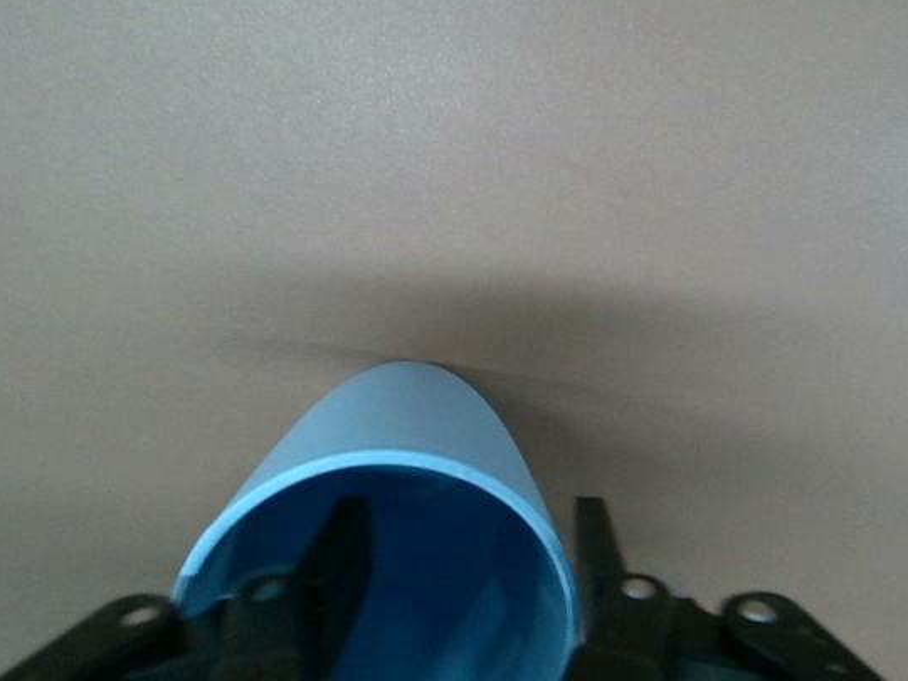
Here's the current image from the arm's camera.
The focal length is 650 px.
Input: The blue cup: how do the jaws need to move on all three axes to get there?
A. 1 mm to the left, 24 mm up, 9 mm forward B. 1 mm to the left, 24 mm down, 9 mm forward
Output: B. 1 mm to the left, 24 mm down, 9 mm forward
